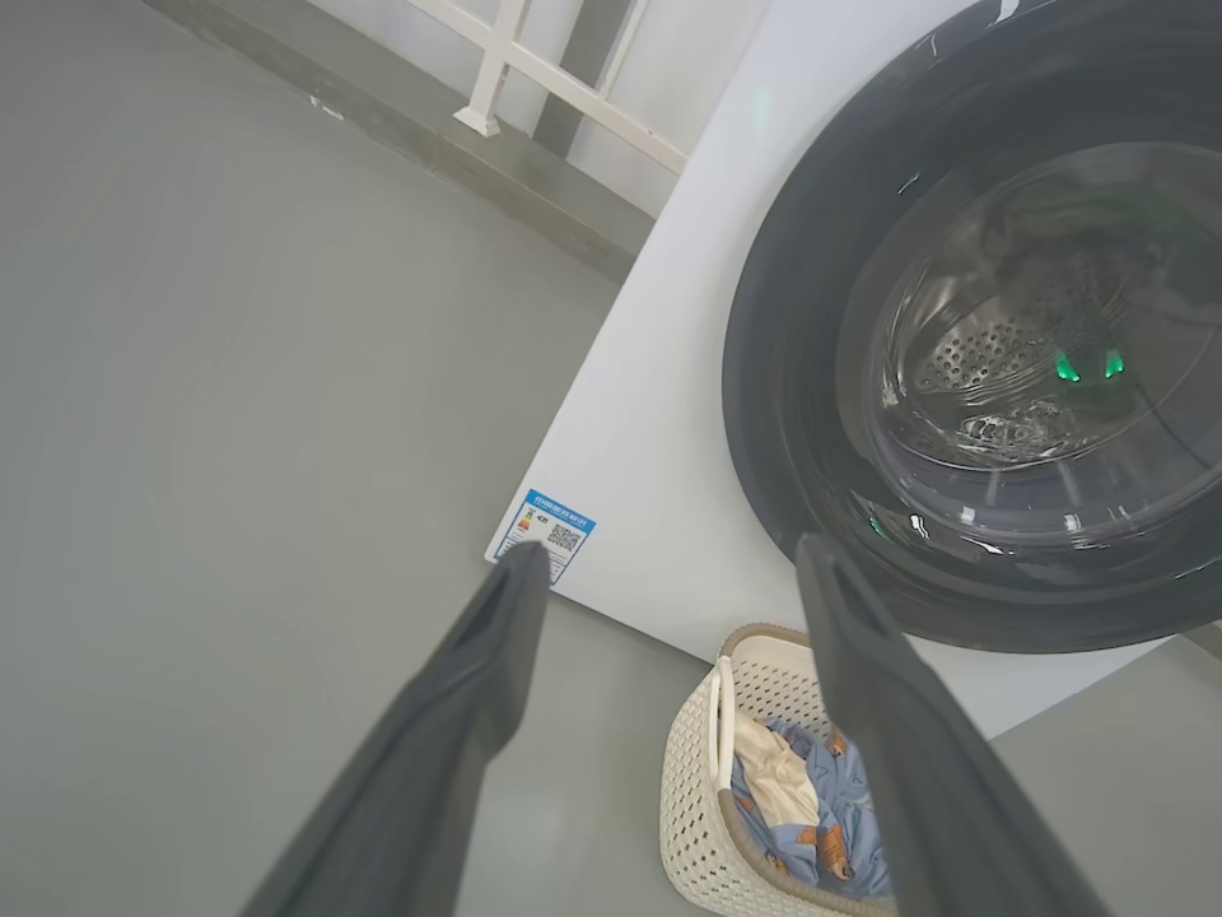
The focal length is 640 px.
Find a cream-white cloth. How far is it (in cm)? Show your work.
Location: (773, 768)
Opposite edges: (755, 719), (795, 823)
Span in pixels = sqrt((795 - 755)^2 + (823 - 719)^2) = 111 px
True span: about 9.6 cm
Distance = focal length * true span / span in pixels = 640 * 9.6 / 111 = 55.4 cm
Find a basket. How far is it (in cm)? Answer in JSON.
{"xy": [761, 679], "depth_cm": 62.0}
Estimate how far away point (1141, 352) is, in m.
0.464
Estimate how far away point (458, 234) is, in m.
1.002
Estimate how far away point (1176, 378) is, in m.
0.467
